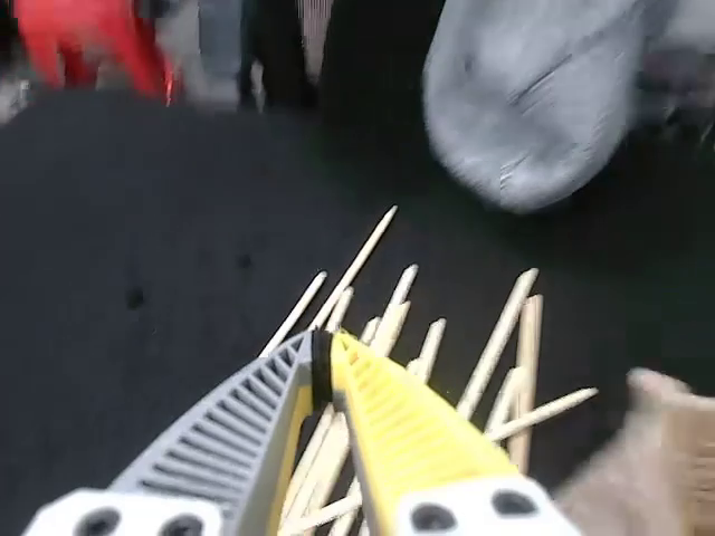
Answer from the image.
The real-world distance between the loose chopsticks at pixel 497,336 and the spot at 331,350 is approximately 21.2cm.
The loose chopsticks at pixel 497,336 has a depth from the camera of 31.9cm.
The distance of the spot at 619,53 from the spot at 299,112 is about 27.5cm.
From where the picture was taken, the spot at 331,350 is about 13.0cm away.
The spot at 118,111 lies at a distance from the spot at 513,218 of about 38.5cm.
The distance separating the spot at 34,466 and the spot at 277,309 is roughly 16.5cm.
The nearer to the camera, of the spot at 513,218 and the spot at 118,111, is the spot at 513,218.
The spot at 299,112 is at a depth of 47.6cm.
